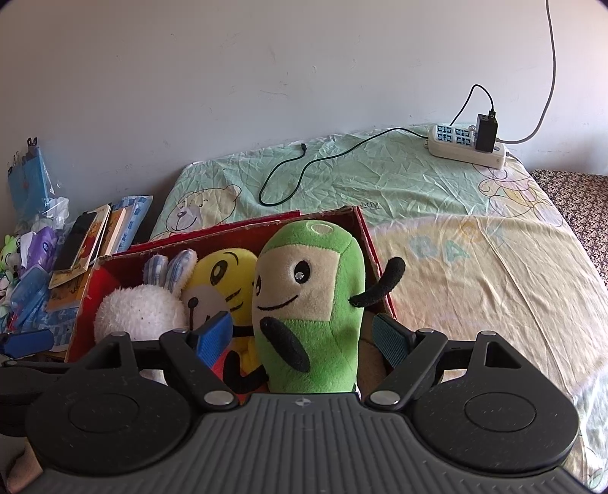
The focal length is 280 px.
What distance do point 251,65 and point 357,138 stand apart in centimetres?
27.2

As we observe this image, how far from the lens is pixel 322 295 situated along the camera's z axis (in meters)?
0.151

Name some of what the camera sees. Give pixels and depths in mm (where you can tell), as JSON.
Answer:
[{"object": "green plush", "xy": [315, 289], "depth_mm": 153}, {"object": "tiger", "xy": [224, 274], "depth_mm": 209}, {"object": "power strip", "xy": [464, 146], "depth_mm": 457}, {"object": "black cable", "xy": [304, 168]}, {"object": "bed sheet", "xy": [418, 198], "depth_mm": 421}]

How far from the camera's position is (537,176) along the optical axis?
60.0cm

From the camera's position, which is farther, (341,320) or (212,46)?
(212,46)

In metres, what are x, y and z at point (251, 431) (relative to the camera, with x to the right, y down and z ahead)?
(-0.010, 0.036, 0.046)

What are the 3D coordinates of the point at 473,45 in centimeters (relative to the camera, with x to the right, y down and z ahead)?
(37.5, -44.4, 42.4)

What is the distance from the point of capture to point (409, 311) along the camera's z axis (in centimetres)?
30.4

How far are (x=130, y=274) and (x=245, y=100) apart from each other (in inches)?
16.94

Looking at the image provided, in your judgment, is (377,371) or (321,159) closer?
(377,371)

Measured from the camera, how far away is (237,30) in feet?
1.368

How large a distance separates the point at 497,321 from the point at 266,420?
0.326 metres

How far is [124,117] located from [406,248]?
65.2 centimetres

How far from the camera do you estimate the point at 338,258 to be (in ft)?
0.539

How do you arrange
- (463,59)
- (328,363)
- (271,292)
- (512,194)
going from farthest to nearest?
(463,59)
(512,194)
(271,292)
(328,363)

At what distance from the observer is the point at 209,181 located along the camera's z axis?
21.85 inches

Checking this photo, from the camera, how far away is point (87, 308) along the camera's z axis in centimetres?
22.2

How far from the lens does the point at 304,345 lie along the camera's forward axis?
0.456 feet
